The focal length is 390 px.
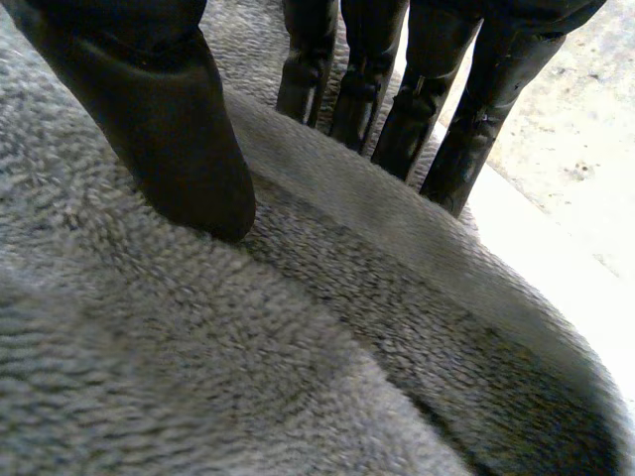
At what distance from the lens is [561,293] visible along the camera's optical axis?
42.3cm

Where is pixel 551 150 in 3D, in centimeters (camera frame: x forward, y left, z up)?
(54.2, -33.2, 11.8)

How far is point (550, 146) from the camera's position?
54.2 cm

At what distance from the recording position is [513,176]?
0.575 m

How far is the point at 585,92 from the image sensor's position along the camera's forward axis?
0.509m

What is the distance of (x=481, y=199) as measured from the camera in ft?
1.568

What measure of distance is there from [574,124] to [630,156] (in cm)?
7.6

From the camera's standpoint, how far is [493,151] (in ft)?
1.925

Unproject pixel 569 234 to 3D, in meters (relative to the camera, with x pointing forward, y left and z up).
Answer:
(0.539, -0.355, 0.000)

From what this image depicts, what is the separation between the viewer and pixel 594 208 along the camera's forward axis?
1.706 feet

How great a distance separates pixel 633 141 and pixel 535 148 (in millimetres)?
109

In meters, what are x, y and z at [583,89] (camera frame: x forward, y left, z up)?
(0.511, -0.356, 0.191)

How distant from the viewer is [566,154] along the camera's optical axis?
53.2 cm

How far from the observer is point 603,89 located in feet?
1.633
